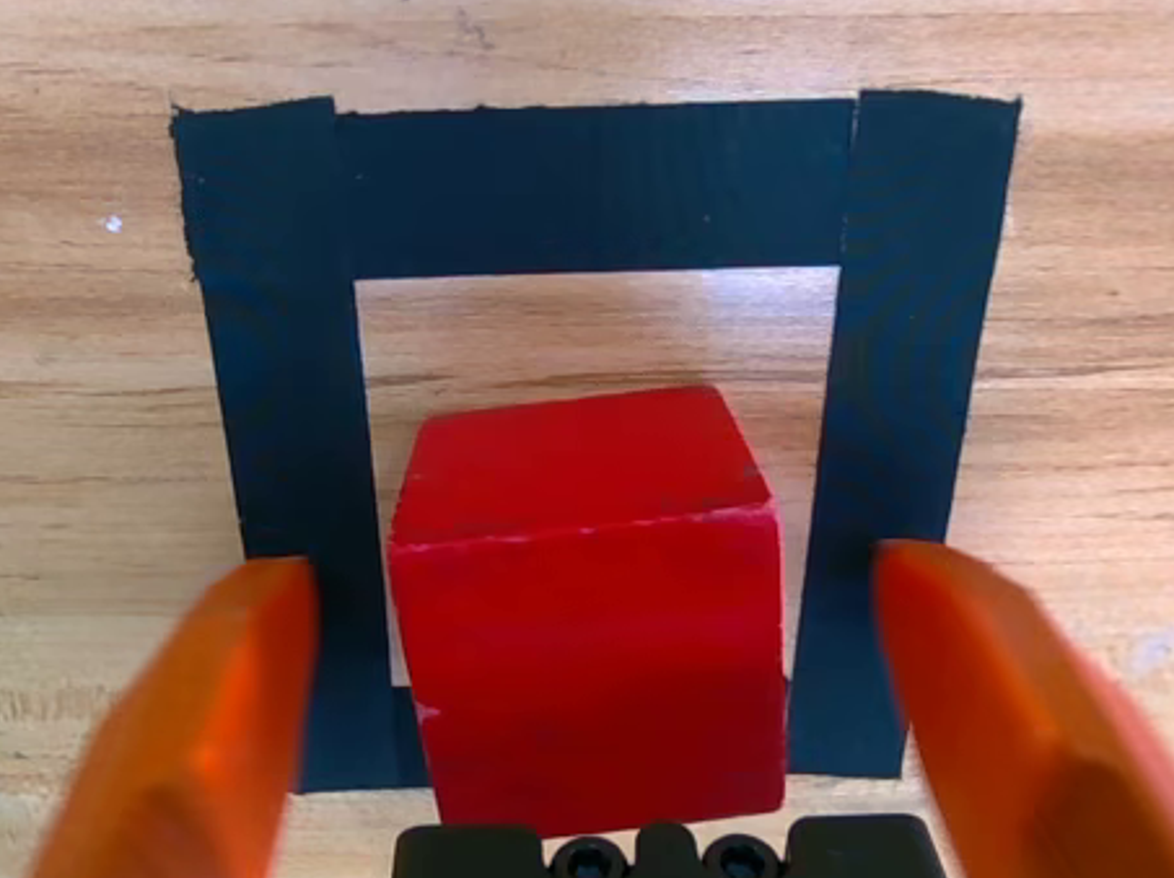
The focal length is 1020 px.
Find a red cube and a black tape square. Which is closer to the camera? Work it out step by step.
Red cube: at (587, 604), depth ≈ 10.3 cm
Black tape square: at (589, 190), depth ≈ 12.6 cm
Comparison: 10.3 < 12.6
Answer: red cube
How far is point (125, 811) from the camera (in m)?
0.089
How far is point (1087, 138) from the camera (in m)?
0.124
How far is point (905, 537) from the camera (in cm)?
14.7
